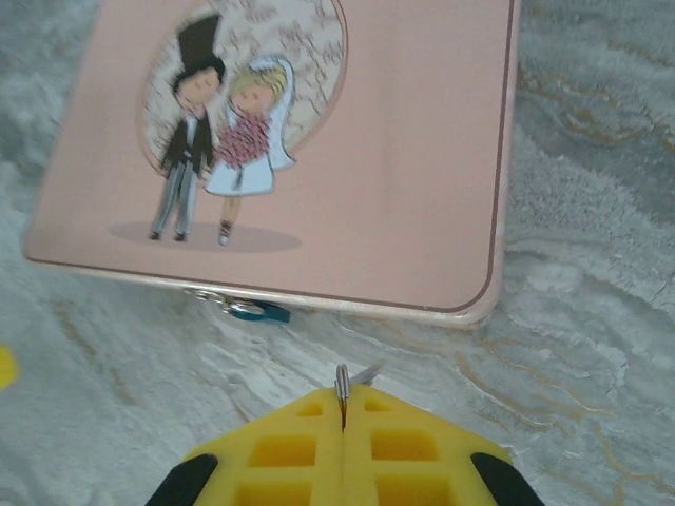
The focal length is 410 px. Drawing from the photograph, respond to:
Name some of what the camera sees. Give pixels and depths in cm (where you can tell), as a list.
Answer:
- padlock (258,310): 21.0 cm
- small silver key (343,380)

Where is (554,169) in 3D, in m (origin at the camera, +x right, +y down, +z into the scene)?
(0.114, -0.044, 0.217)

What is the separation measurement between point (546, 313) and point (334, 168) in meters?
0.127

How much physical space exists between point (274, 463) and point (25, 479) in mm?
327

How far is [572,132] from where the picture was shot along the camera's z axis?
219 mm

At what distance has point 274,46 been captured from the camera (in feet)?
0.633

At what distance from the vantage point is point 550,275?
205mm

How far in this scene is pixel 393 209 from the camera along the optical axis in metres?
0.152

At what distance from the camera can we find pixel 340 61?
178 mm

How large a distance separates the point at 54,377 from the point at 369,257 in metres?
0.286

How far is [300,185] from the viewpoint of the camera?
0.170m

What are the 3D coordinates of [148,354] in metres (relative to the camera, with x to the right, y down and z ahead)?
(-0.130, 0.070, 0.279)

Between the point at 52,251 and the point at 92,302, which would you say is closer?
the point at 52,251

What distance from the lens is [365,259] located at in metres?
0.152

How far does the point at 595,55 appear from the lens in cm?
22.4

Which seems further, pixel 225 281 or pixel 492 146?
pixel 225 281

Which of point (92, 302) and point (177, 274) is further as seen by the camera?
point (92, 302)

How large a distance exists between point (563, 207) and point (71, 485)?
0.353 metres
